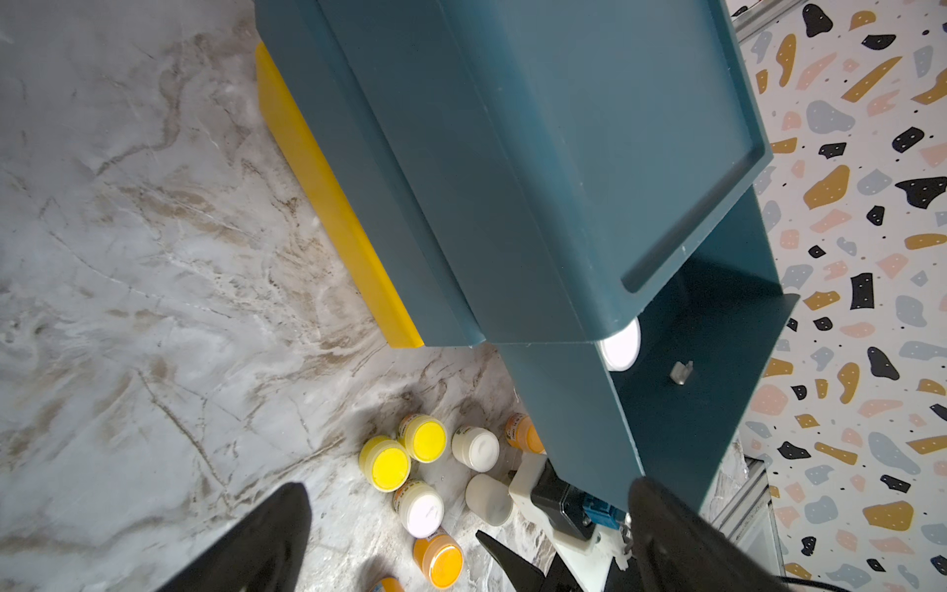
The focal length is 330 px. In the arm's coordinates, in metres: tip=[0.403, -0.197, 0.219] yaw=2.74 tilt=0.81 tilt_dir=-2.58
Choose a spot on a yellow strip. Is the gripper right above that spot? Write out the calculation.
Yellow strip: pixel (277, 105)
Spot straight below the gripper: (337, 415)
Offset right in the picture ≈ -0.061 m
Offset up in the picture ≈ 0.192 m
Picture right, in the arm's axes = (cos(yaw), sin(yaw)) = (cos(2.74), sin(2.74)) = (-0.920, 0.391)
Picture up, in the arm's axes = (-sin(yaw), cos(yaw)) = (-0.391, -0.920)
Move = offset right × picture right + offset up × picture up = -0.061 × (-0.920, 0.391) + 0.192 × (-0.391, -0.920) = (-0.019, -0.200) m
New position = tip + move = (0.403, -0.197) + (-0.019, -0.200) = (0.384, -0.397) m
Distance to move = √((-0.019)² + (-0.200)²) = 0.201 m
Lined up (within 0.02 m)? 0.201 ≥ 0.02, so no
